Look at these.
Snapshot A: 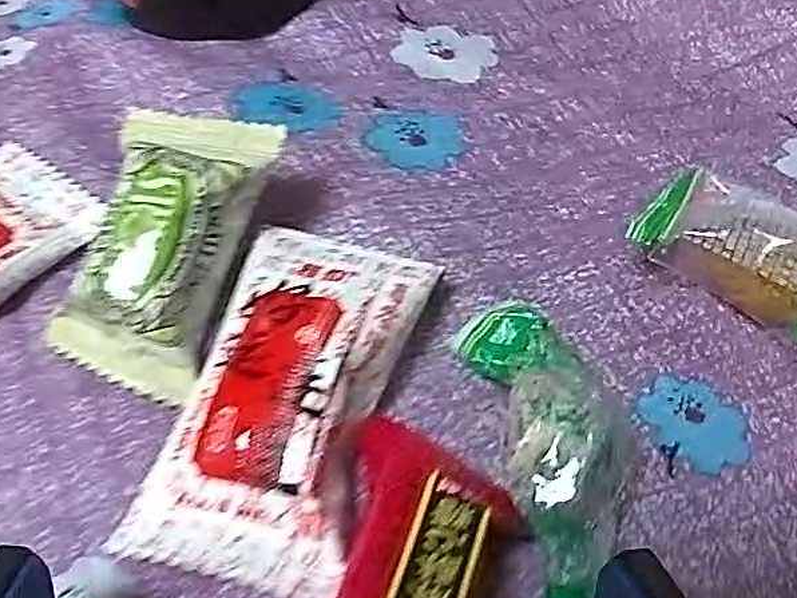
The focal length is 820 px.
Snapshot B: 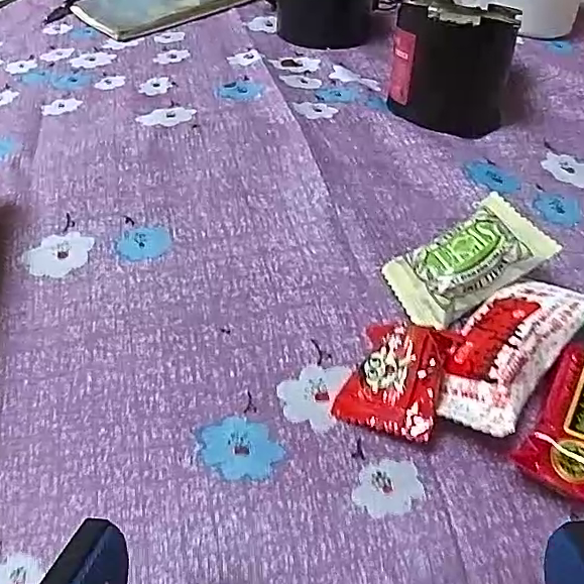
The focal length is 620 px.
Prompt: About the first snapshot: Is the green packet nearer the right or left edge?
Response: Left.

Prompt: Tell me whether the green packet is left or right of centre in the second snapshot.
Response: Right.

